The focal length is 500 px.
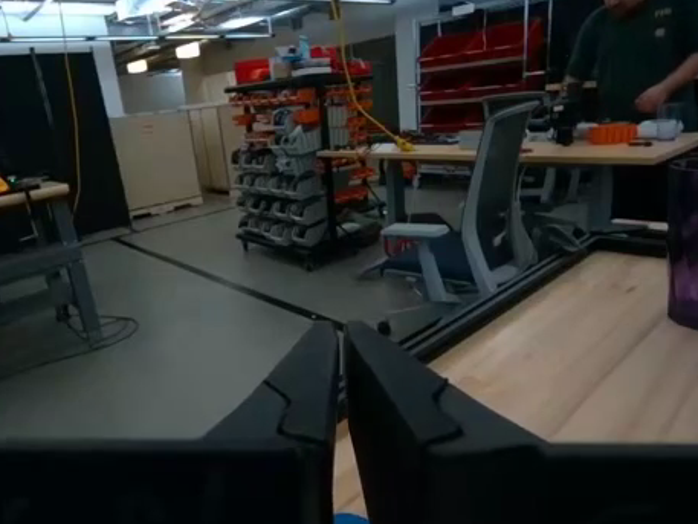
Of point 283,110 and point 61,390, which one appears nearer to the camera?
point 61,390

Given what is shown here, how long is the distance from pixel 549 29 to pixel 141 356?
3.621m

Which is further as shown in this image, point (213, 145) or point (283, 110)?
point (213, 145)

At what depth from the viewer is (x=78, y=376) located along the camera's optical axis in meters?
2.095

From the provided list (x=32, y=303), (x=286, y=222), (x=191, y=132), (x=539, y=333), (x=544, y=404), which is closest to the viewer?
(x=544, y=404)

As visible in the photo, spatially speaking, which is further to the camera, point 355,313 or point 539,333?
point 355,313

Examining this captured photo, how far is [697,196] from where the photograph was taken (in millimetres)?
475

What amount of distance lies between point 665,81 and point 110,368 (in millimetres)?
2635

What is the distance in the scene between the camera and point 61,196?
2130 millimetres

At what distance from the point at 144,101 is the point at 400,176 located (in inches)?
134.35

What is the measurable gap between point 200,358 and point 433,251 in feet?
3.669

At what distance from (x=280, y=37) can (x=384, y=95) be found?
1.254m

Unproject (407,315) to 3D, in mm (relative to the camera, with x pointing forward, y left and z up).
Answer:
(2298, -259, -244)

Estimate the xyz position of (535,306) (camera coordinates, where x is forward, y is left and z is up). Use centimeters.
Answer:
(57.9, -20.9, -5.0)

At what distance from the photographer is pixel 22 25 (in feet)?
14.134

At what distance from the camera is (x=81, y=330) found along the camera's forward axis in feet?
8.373

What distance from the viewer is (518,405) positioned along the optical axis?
0.407 m

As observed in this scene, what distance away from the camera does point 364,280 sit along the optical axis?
2.833 metres

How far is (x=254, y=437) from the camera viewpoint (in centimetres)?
5.7

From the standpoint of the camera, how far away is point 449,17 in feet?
14.568

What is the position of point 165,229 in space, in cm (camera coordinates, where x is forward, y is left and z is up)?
(442.4, 169.5, 29.7)

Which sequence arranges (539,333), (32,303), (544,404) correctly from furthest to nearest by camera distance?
(32,303), (539,333), (544,404)

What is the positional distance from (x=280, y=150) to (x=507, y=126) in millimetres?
1658
